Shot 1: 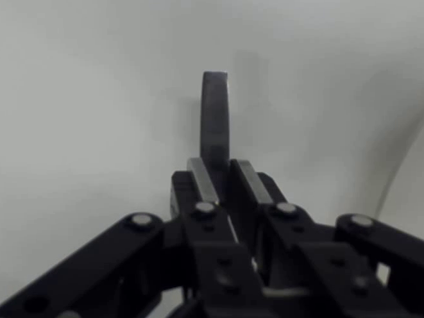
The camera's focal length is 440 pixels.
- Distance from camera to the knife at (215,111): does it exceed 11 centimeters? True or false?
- true
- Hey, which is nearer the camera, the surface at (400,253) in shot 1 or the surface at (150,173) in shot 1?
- the surface at (400,253) in shot 1
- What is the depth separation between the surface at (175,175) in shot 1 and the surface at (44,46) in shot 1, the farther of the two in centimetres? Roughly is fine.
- 3 centimeters
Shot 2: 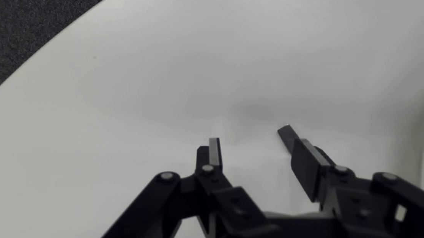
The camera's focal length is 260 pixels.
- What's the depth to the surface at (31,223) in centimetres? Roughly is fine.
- 19 centimeters
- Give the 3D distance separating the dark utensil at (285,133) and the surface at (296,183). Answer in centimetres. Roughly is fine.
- 3 centimeters
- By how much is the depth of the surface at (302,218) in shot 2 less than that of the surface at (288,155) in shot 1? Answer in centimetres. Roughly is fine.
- 10 centimeters
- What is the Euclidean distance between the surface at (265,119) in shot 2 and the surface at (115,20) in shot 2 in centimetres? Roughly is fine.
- 14 centimeters
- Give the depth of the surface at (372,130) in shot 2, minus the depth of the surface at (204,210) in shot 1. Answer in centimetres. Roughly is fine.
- 5 centimeters
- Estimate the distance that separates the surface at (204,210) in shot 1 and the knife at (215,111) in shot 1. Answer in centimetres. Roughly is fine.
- 6 centimeters
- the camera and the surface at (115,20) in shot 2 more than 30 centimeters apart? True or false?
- false
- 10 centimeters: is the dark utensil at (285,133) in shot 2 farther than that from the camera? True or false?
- true
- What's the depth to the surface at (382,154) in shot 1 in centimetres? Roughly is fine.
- 20 centimeters
